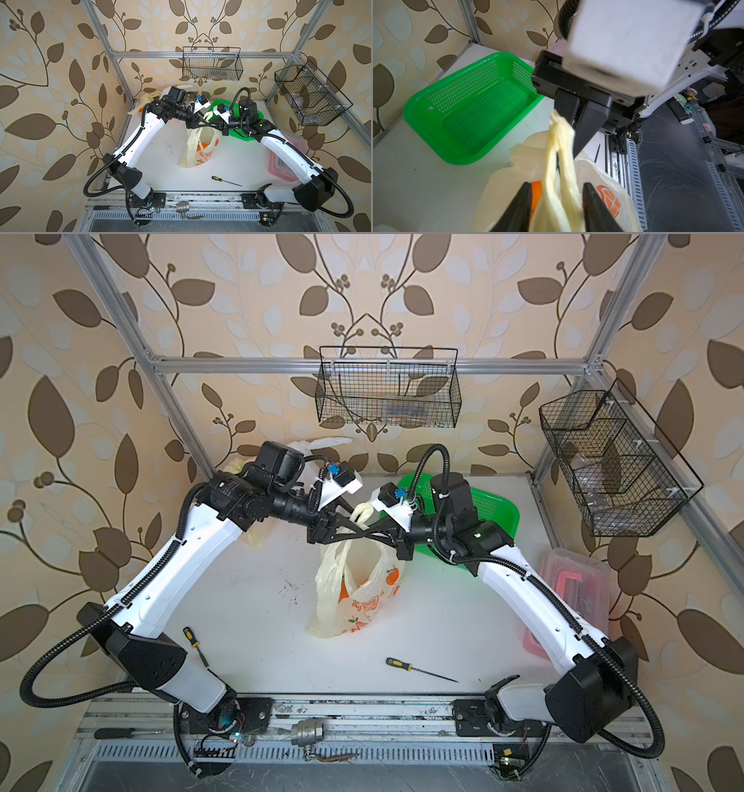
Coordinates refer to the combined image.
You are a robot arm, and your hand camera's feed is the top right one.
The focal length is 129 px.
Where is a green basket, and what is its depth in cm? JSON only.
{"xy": [419, 128], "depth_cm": 33.1}
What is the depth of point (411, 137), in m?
0.396
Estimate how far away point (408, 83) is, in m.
0.444
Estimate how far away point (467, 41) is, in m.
0.652
